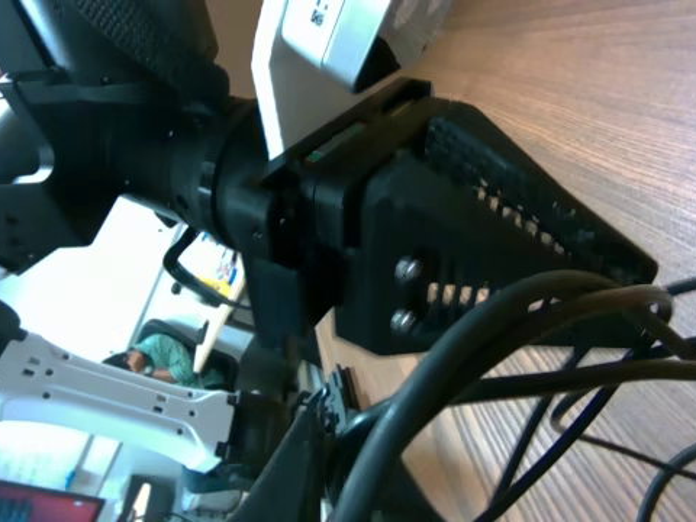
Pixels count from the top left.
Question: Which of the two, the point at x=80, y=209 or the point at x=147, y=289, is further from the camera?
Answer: the point at x=147, y=289

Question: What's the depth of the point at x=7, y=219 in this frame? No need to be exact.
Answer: 19 centimetres

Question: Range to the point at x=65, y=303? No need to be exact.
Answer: 244 centimetres

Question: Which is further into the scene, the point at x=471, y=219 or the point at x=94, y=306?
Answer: the point at x=94, y=306

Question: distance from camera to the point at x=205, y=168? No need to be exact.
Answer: 15 centimetres

